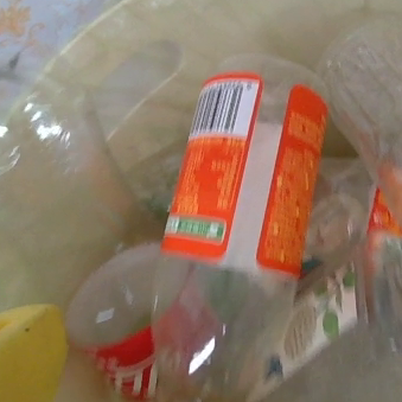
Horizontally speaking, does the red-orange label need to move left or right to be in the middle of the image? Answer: Left
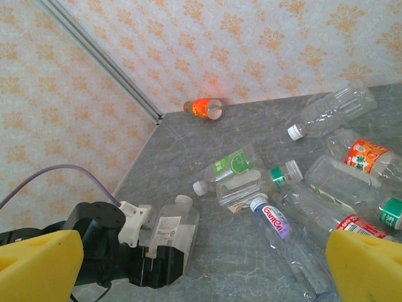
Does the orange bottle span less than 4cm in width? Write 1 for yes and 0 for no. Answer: 0
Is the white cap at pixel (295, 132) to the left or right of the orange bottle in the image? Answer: Right
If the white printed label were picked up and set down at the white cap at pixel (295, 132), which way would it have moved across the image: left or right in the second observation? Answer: Right
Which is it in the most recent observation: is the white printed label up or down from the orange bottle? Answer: Down
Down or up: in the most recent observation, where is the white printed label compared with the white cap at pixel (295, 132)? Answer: Down
